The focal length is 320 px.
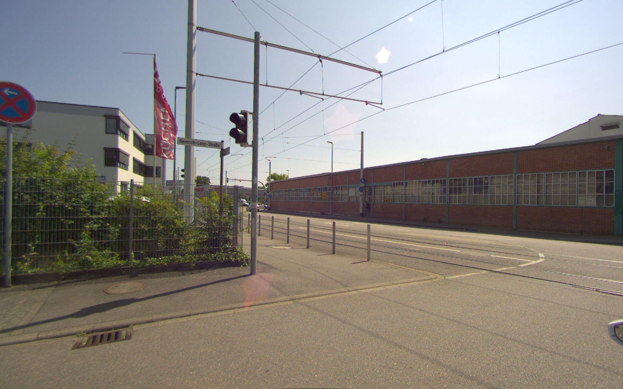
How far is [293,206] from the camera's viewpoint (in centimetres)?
5393

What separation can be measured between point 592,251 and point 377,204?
23.4 meters

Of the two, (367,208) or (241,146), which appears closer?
(241,146)

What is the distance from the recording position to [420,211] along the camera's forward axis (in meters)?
28.2

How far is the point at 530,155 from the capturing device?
20565 mm

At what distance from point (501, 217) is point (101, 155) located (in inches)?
1528

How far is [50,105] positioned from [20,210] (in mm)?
37242

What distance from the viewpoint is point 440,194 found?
26.4 metres

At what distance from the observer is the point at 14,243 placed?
5.36 meters

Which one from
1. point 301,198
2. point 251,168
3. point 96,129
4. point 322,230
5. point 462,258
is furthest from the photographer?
point 301,198

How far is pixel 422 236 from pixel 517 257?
5.30 metres

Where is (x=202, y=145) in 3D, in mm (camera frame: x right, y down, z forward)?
(-2442, -1079, 6988)

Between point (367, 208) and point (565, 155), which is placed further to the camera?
point (367, 208)

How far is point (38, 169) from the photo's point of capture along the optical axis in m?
5.79

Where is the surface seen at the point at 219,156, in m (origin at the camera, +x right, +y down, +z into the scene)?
(-2.09, -0.86, 7.10)

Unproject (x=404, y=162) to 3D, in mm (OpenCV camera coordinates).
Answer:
(8488, -3076, 29925)

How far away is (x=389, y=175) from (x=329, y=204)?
39.5 ft

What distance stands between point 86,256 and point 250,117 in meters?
3.82

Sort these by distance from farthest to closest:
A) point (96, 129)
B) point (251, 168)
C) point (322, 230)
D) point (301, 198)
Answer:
point (301, 198), point (96, 129), point (322, 230), point (251, 168)

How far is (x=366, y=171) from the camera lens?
35300 mm

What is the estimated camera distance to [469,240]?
1240cm

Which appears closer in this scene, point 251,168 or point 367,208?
point 251,168

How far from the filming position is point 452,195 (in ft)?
85.6
